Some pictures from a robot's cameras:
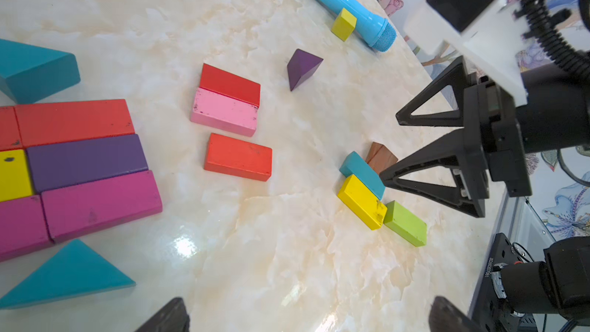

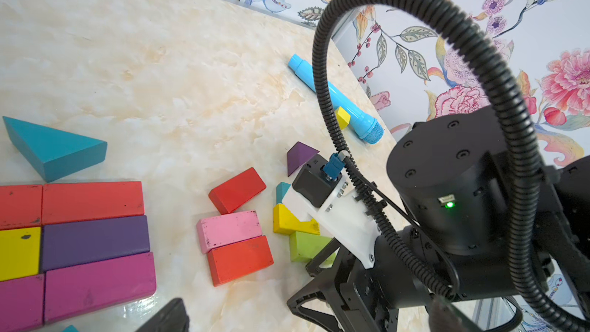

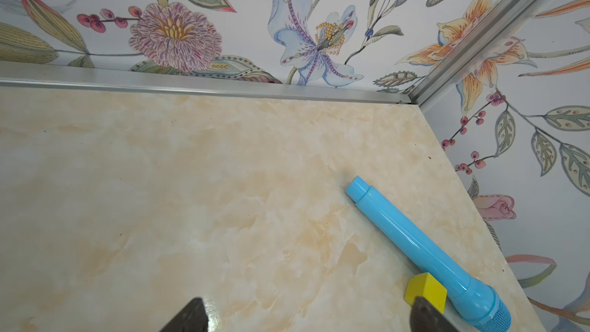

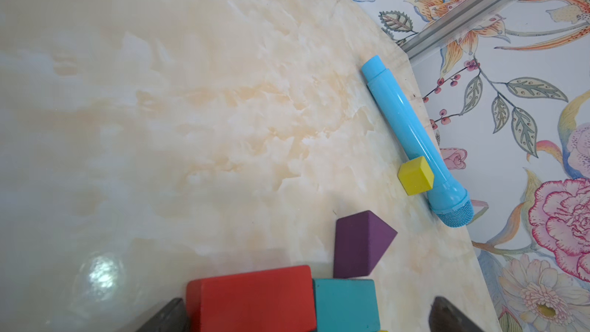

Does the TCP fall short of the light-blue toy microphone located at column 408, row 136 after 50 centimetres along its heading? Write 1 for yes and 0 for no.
0
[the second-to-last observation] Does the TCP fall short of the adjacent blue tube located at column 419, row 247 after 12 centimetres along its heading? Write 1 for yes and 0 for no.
1
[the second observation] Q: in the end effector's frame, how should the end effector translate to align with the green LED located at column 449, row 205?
Before approaching the green LED located at column 449, row 205, the arm must first move 7.1 centimetres right and 1.6 centimetres up.
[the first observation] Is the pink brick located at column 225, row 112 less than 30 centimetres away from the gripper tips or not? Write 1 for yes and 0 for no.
1
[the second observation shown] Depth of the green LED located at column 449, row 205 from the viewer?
The green LED located at column 449, row 205 appears at a camera distance of 12.7 centimetres.
